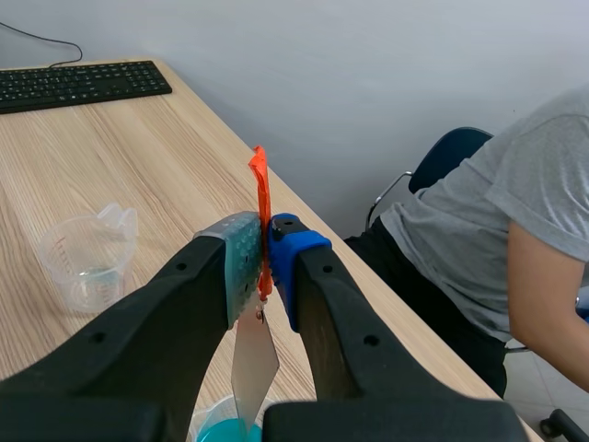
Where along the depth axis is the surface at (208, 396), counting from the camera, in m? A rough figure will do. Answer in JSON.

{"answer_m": 0.40}

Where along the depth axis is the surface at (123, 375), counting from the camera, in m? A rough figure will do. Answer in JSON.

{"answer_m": 0.06}

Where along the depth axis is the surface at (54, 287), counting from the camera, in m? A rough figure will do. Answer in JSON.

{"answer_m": 0.44}

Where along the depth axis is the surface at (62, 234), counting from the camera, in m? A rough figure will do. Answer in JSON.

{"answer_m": 0.40}

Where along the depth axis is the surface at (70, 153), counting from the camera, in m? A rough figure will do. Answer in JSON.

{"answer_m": 0.59}

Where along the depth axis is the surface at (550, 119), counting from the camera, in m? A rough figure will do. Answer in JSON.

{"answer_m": 0.55}

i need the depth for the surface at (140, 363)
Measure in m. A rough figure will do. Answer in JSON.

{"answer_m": 0.07}

